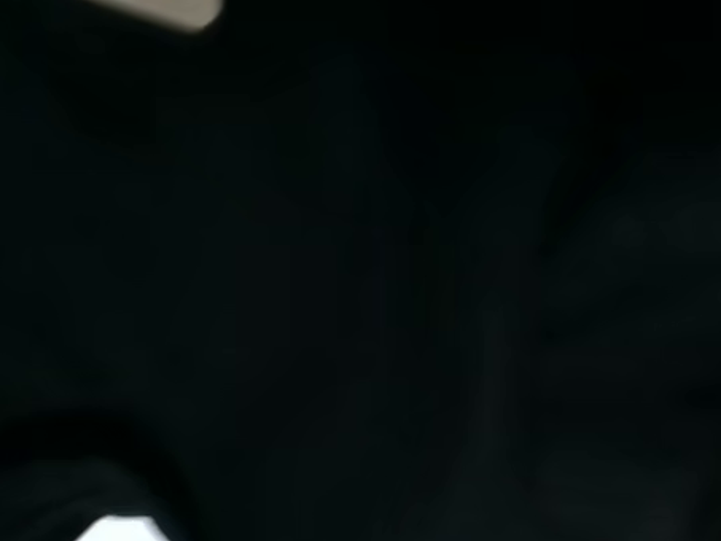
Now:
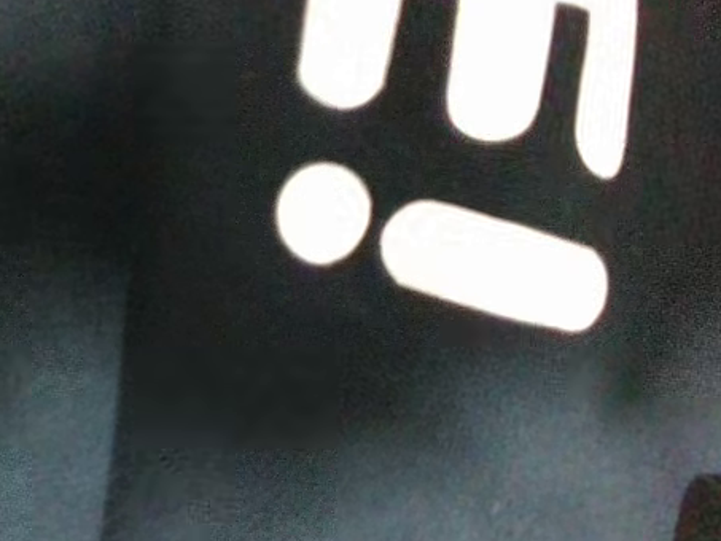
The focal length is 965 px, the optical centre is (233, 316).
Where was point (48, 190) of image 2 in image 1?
out of view
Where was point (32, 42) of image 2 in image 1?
out of view
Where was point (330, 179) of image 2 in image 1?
out of view
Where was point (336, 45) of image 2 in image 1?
out of view
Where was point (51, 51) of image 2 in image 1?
out of view
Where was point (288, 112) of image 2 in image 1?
out of view
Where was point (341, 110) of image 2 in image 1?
out of view
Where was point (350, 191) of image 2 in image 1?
out of view
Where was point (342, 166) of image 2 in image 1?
out of view
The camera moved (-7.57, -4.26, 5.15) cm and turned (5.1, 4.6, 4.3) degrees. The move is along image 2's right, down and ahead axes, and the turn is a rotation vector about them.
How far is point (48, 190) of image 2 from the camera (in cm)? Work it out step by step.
Same point in image 1: out of view, so can't triangulate
Estimated depth ≈ 14.7 cm
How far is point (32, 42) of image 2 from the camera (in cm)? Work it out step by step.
Same point in image 1: out of view, so can't triangulate
Estimated depth ≈ 14.3 cm
